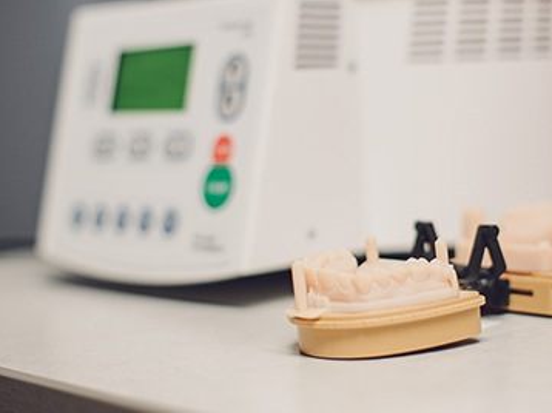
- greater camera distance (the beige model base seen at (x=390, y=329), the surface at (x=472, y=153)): the surface at (x=472, y=153)
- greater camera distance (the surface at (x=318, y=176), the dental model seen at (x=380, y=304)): the surface at (x=318, y=176)
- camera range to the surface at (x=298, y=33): 69 centimetres
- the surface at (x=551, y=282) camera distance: 60 centimetres
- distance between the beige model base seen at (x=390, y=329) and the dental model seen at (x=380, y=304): 1 centimetre
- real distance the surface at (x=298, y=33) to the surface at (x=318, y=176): 7 centimetres
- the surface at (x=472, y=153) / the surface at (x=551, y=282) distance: 12 centimetres
